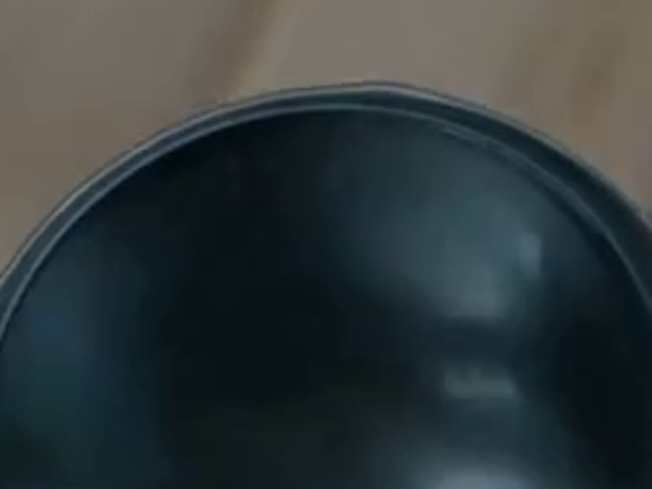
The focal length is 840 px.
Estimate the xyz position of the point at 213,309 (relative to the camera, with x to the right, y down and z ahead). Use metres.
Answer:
(-0.011, 0.006, 0.082)

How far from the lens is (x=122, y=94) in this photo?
251 millimetres

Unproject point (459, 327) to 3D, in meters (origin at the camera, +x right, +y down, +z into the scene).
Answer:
(0.013, 0.008, 0.084)

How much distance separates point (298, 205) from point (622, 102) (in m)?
0.284

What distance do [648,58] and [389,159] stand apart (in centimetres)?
28.8

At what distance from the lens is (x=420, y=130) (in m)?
0.084

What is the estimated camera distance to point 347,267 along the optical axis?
84 millimetres

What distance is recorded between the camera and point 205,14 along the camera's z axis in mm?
258

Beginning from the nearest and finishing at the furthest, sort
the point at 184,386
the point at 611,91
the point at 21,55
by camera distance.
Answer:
the point at 184,386
the point at 21,55
the point at 611,91

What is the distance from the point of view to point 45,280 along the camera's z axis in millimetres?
79

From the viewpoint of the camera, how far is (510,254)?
0.084 metres

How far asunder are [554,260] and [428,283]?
12 millimetres

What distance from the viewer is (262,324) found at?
82 millimetres

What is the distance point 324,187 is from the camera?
84 mm

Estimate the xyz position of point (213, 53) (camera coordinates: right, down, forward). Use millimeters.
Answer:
(-36, -61, 261)

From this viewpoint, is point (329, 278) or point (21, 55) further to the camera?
point (21, 55)

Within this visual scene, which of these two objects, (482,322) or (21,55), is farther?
(21,55)

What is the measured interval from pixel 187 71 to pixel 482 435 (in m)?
0.199

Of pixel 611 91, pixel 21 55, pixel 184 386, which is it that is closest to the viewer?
pixel 184 386

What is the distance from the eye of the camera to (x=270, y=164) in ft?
0.273

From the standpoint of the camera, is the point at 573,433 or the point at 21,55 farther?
the point at 21,55
